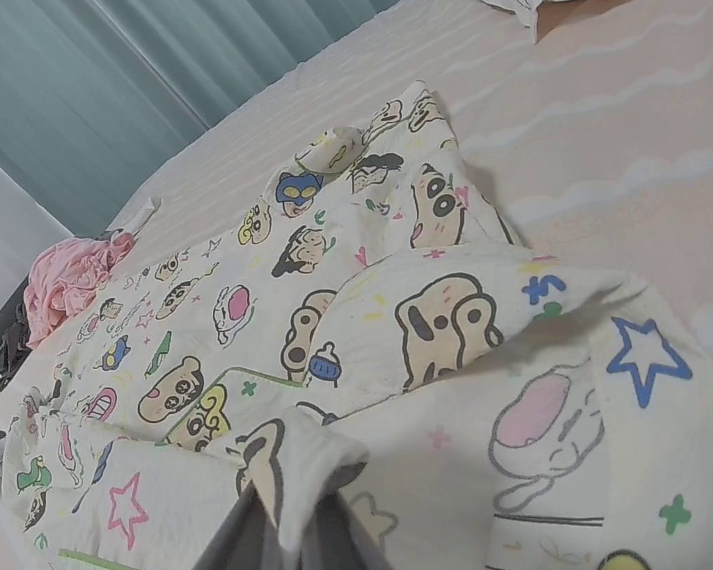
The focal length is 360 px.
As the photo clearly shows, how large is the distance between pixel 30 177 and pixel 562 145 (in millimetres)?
2909

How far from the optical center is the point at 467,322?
0.12 meters

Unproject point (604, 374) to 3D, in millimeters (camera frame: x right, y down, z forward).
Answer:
(71, 24, 93)

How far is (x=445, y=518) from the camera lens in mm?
97

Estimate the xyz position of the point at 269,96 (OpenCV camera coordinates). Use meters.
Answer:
(-0.239, -0.557, 0.959)

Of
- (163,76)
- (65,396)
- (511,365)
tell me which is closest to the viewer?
(511,365)

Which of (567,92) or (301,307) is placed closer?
(301,307)

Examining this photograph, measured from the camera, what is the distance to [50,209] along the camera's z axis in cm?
200.0

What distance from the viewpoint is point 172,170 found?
1116 millimetres

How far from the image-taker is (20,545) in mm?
176

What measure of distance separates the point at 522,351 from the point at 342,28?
5.046ft

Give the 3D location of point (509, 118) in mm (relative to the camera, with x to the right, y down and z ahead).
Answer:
(103, -107, 221)

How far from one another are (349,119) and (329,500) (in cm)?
39.5

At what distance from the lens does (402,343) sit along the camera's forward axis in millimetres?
130

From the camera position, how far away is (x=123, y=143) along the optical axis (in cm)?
163.0

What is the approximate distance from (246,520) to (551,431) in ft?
0.29

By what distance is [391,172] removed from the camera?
227 mm

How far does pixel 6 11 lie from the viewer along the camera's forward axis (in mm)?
991

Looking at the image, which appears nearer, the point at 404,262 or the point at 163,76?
the point at 404,262

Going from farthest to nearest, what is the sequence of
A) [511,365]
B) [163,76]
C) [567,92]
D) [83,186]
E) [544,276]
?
[83,186], [163,76], [567,92], [511,365], [544,276]

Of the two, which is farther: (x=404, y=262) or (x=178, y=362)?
(x=178, y=362)

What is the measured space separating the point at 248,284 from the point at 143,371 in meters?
0.12

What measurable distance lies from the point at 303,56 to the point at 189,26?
0.52m
